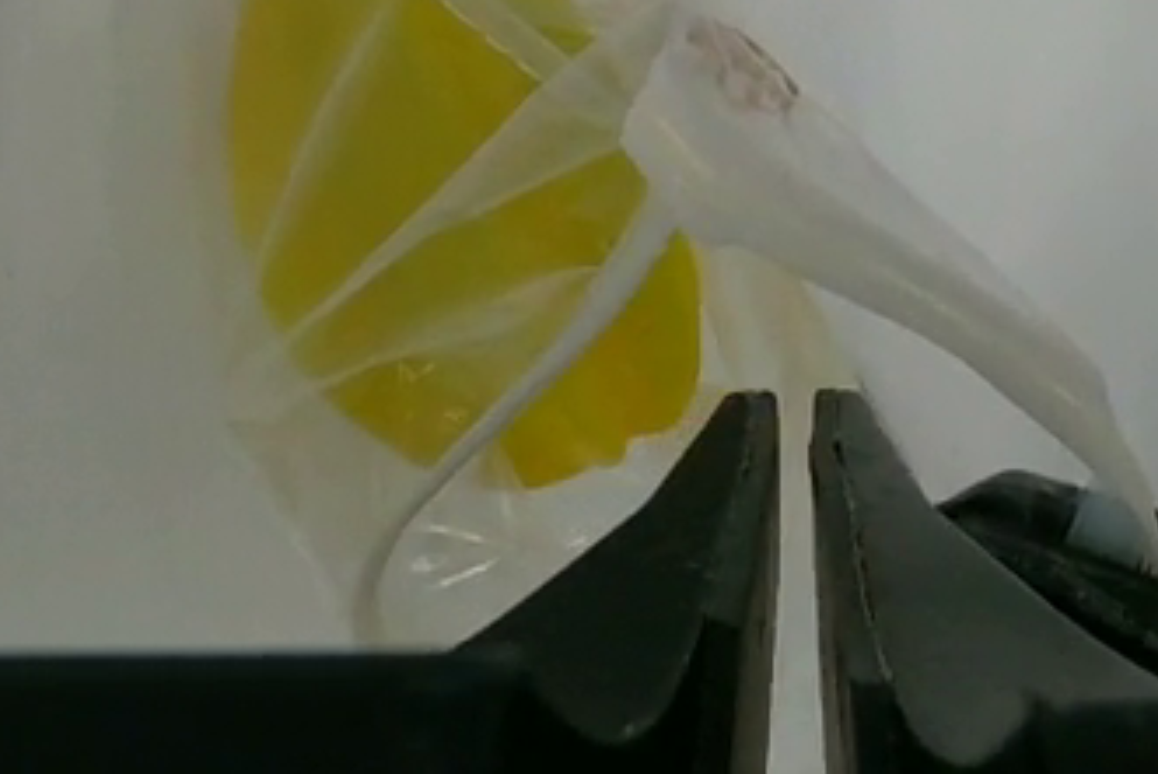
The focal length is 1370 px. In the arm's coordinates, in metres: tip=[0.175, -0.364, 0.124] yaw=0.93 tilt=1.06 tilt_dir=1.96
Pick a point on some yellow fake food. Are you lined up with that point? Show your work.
Yellow fake food: at (365, 89)
Where the gripper would land if lowered straight down: (412, 361)
Error right in the picture ≈ -0.007 m
Error up in the picture ≈ 0.042 m
Picture right, in the arm's axes = (cos(yaw), sin(yaw)) = (cos(0.93), sin(0.93)) = (0.598, 0.802)
Picture up, in the arm's axes = (-sin(yaw), cos(yaw)) = (-0.802, 0.598)
Move = error right × picture right + error up × picture up = -0.007 × (0.598, 0.802) + 0.042 × (-0.802, 0.598) = (-0.038, 0.020) m
Goal = tip + move = (0.175, -0.364) + (-0.038, 0.020) = (0.137, -0.344) m
Length of the move = √((-0.038)² + 0.020²) = 0.043 m
Lined up (within 0.02 m)? 0.043 ≥ 0.02, so no
